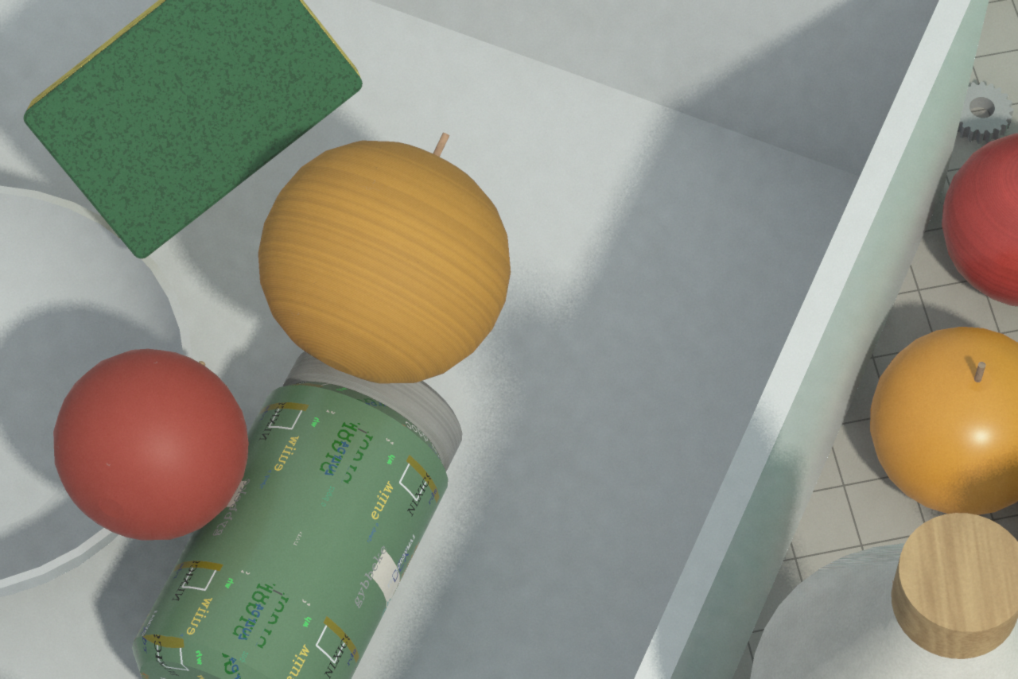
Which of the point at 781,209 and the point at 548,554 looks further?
the point at 781,209

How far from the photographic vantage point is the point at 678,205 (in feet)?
3.474

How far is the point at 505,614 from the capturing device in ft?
3.207

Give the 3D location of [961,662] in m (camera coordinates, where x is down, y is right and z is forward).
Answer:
(0.075, 0.105, 0.655)

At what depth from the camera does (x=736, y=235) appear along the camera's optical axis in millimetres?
1052

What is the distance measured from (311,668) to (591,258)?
22.0cm

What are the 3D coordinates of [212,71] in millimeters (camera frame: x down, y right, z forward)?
(-91, -100, 953)

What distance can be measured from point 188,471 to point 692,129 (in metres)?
0.281

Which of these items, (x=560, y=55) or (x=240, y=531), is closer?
(x=240, y=531)

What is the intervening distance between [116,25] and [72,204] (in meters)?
0.128

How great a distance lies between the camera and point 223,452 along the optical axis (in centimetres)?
89.7

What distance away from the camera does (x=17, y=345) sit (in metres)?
1.024

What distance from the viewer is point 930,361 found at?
3.163ft

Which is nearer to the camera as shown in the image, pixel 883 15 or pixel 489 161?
pixel 883 15

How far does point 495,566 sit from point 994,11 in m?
0.309

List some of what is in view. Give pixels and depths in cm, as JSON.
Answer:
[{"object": "sponge", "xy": [188, 108], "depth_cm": 95.5}]

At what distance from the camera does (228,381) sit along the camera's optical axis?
1.023m

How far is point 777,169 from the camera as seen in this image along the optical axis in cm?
106.6
